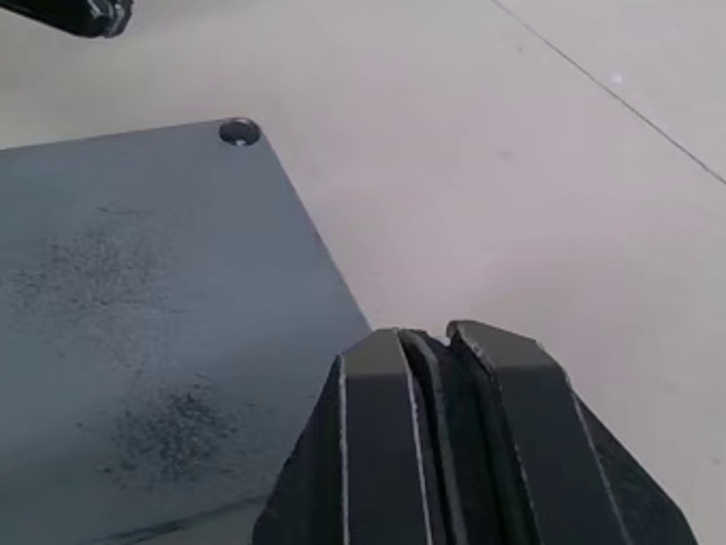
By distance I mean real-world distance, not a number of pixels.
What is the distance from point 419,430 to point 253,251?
61 mm

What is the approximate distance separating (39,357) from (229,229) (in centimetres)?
3.6

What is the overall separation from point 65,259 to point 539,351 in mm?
71

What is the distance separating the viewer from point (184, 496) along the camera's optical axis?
0.099m

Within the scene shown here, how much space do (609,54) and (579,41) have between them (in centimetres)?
1.1

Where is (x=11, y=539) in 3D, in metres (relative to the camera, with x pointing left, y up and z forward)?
(0.040, -0.030, 0.092)

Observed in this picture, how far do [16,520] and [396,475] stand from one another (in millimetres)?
51

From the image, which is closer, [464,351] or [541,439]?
[541,439]

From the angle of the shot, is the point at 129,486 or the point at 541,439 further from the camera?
the point at 129,486

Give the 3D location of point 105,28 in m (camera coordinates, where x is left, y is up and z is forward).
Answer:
(0.036, 0.034, 0.121)

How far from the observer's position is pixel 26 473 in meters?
0.098

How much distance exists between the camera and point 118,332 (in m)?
0.115

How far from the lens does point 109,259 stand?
0.408 feet

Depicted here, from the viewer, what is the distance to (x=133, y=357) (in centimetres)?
11.3

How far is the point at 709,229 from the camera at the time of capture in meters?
0.240

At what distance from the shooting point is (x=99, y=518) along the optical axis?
9.6 centimetres

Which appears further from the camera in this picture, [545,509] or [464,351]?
[464,351]

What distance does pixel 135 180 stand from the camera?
137 mm

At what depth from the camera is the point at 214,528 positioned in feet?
0.326

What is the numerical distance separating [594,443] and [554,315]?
0.449ft

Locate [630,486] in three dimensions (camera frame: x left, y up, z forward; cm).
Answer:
(-2.1, -1.7, 6.6)
